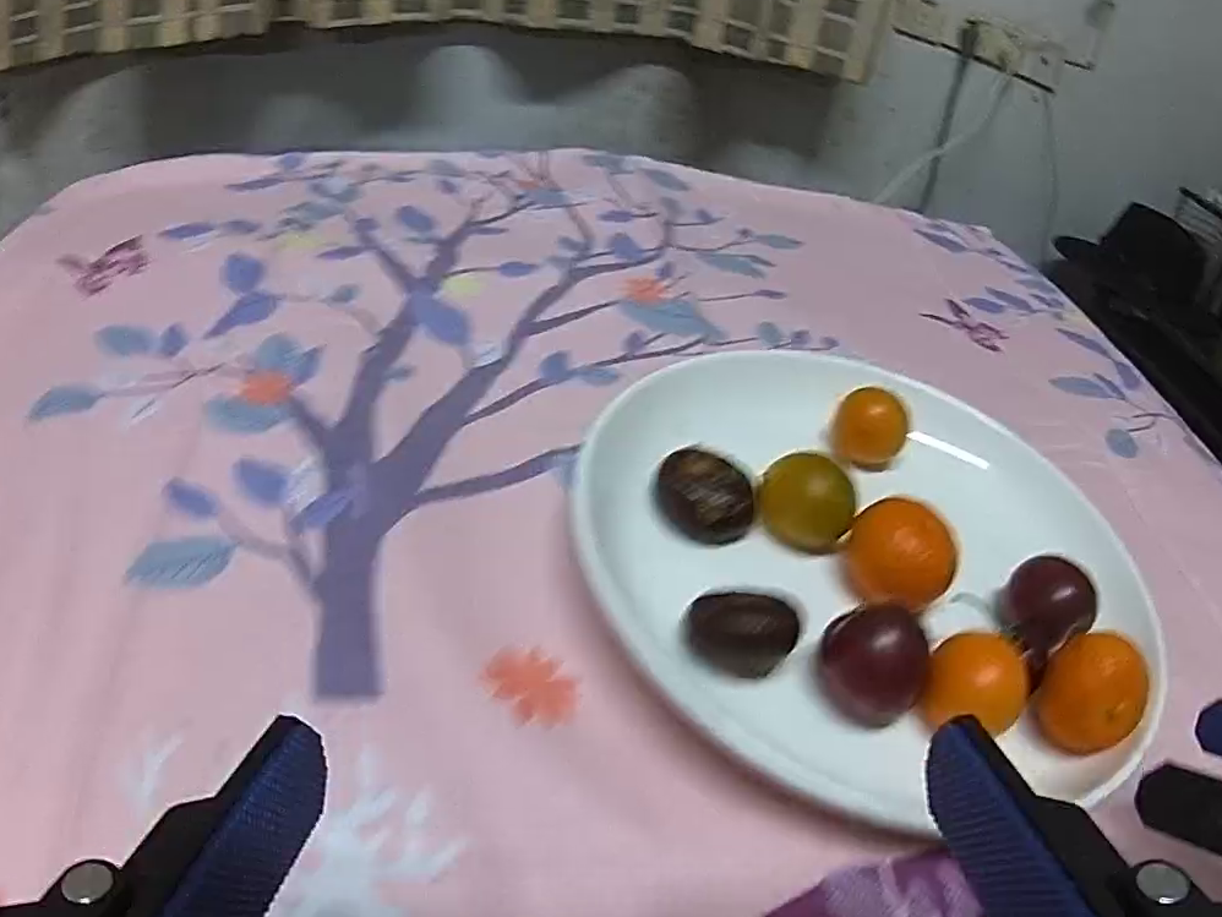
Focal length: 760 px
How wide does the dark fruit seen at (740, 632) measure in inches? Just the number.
1.5
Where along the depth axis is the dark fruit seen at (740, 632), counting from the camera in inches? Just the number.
9.2
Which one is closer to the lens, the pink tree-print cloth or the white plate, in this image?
pink tree-print cloth
